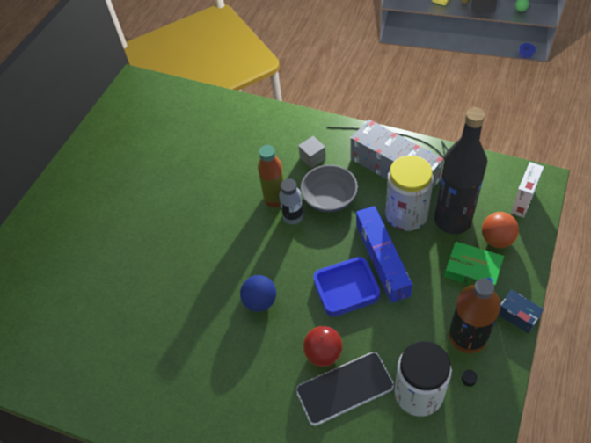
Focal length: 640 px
1. Which sits in front relative to the camera, the bottle @ (474, 316) or the tray @ (346, 286)?
The bottle, it seems.
2. How much distance separates the camera from the spot at pixel (378, 366)?
It's 112 centimeters away.
3. how far is the bottle @ (474, 316) from the tray @ (346, 286) in real life
Straight line: 27 centimeters.
4. For the log: distance between the box @ (383, 255) and the spot at pixel (399, 367)?
The distance is about 26 centimeters.
5. Estimate the real-world distance between the spot at pixel (312, 157) and the spot at pixel (544, 338).
I'd say 112 centimeters.
